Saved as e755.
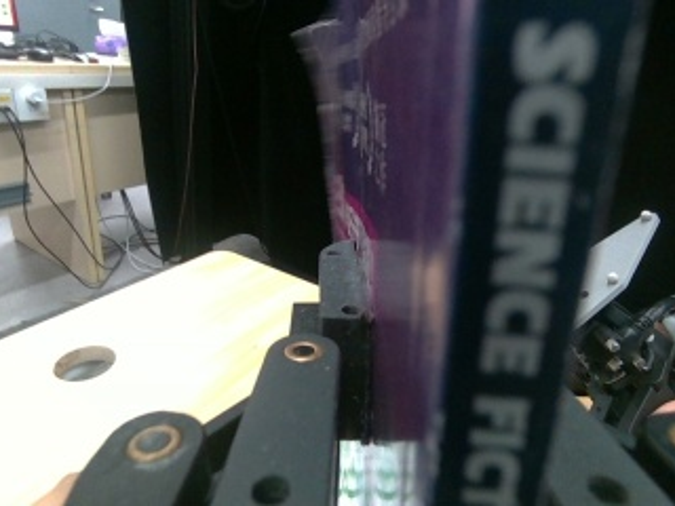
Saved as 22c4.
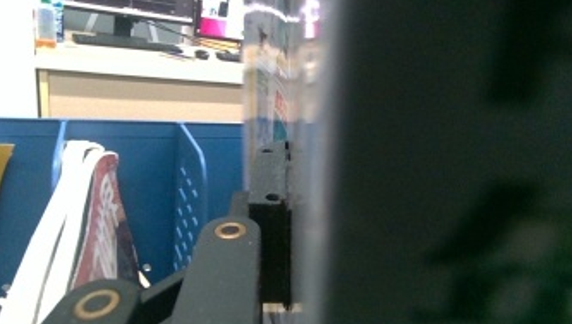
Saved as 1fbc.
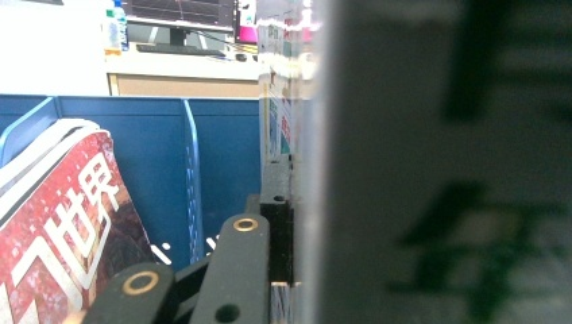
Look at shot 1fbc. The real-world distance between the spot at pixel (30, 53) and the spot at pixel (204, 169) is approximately 1.24 meters.
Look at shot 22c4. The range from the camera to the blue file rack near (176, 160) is 0.31 meters.
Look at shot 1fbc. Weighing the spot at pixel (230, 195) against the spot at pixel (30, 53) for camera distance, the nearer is the spot at pixel (230, 195).
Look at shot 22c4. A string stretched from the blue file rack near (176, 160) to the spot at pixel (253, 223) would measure 0.24 meters.
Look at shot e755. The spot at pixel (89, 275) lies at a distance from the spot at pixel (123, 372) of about 1.39 meters.
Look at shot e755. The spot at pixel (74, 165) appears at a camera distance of 1.40 meters.
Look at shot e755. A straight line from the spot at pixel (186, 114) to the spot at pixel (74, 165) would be 0.40 meters long.
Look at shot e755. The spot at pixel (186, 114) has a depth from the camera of 1.35 meters.
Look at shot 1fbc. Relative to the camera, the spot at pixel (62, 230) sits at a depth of 0.13 meters.
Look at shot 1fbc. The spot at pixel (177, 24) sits 1.57 meters from the camera.
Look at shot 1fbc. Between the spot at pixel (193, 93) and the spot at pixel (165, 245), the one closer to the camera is the spot at pixel (165, 245).
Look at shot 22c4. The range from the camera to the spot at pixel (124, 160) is 0.29 meters.
